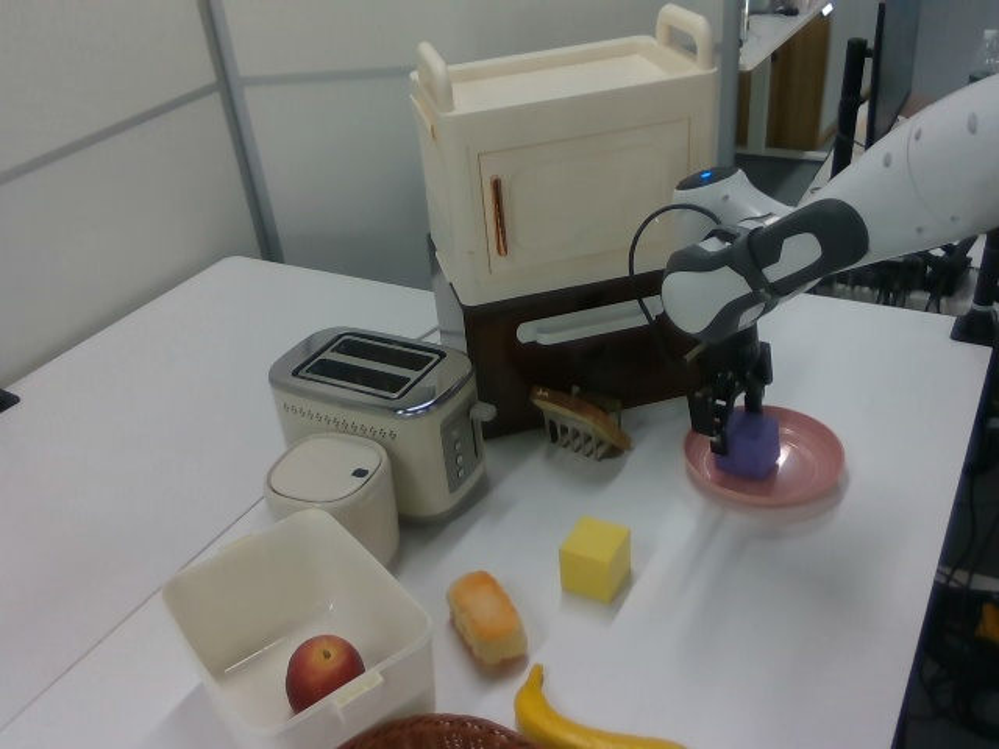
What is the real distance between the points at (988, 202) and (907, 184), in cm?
6.2
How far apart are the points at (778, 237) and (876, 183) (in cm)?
9.6
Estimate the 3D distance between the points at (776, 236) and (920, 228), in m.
0.119
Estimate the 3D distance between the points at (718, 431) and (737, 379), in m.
0.067
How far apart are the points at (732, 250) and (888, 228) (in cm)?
14.9
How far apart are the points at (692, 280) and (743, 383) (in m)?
0.279
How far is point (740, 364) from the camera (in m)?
1.107
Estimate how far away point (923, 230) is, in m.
0.753
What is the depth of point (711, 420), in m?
1.126
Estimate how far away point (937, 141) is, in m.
0.708
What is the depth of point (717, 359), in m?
1.108
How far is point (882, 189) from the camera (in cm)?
75.8
